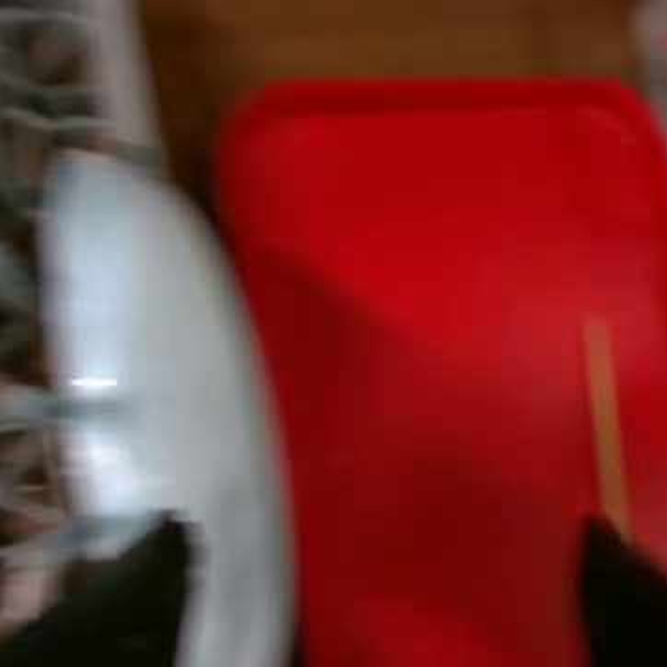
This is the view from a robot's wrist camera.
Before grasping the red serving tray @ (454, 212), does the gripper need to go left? nope
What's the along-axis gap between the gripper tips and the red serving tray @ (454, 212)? 29 centimetres
